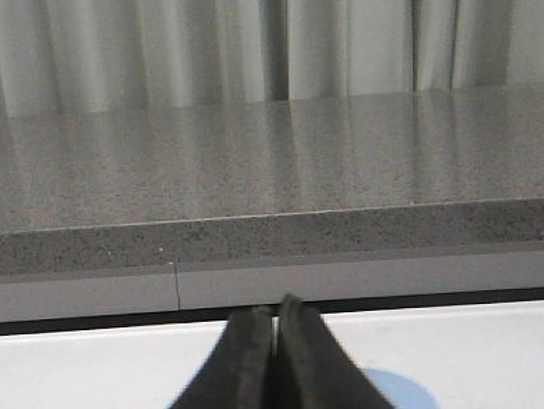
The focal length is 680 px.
what is distance between the surface at (140, 192) and the surface at (232, 388)

Roughly 584 mm in a straight line.

What's the distance from my viewpoint to the surface at (113, 278)?

That's 592 mm.

Let me know the depth of the surface at (140, 192).

It's 661 mm away.

Could you work out the distance between the surface at (113, 278) and the surface at (540, 22)?

My estimate is 914 mm.

the surface at (540, 22) vs the surface at (308, 270), which is further away

I'd go with the surface at (540, 22).

Is the camera closer to the surface at (282, 42) than to the surface at (452, 330)? Reply YES or NO.

NO

How much is the distance from the surface at (308, 270) to the surface at (452, 330)?

Looks like 129 mm.

how far away is the surface at (232, 388) from the camera in this shot

The depth is 92 mm.

